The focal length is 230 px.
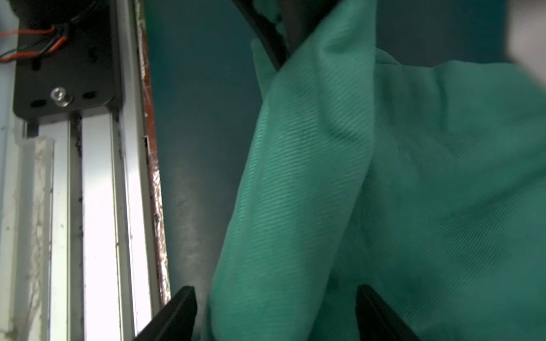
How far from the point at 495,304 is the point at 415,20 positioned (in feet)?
0.813

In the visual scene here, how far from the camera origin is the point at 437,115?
0.193 metres

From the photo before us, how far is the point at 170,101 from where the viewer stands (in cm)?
19.0

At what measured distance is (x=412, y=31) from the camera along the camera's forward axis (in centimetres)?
24.2

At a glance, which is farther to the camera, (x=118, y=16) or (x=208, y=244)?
(x=118, y=16)

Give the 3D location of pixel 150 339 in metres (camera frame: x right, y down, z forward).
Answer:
(-0.034, 0.044, 0.062)

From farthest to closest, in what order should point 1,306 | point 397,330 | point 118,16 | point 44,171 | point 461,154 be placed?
point 118,16
point 461,154
point 44,171
point 1,306
point 397,330

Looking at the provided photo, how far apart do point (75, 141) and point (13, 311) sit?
10.8 cm

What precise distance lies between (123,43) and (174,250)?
0.172 meters

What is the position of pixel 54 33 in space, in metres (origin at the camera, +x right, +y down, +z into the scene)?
(-0.175, -0.102, 0.178)

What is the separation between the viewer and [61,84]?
0.172 metres

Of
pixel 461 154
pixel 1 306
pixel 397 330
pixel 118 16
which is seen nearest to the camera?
pixel 397 330

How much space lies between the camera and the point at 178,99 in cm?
19.1

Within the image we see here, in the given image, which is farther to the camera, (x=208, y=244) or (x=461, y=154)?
(x=461, y=154)

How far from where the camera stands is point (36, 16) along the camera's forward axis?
171mm

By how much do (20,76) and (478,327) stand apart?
36.7 centimetres

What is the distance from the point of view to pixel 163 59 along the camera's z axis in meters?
0.201

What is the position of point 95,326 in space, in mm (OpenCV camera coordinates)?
(-111, 91, 138)

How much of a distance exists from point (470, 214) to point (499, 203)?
0.025 m

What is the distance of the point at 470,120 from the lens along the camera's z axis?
0.194 meters

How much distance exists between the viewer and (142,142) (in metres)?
0.178

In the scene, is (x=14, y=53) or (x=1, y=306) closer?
(x=1, y=306)

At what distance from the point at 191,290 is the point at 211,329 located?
17mm
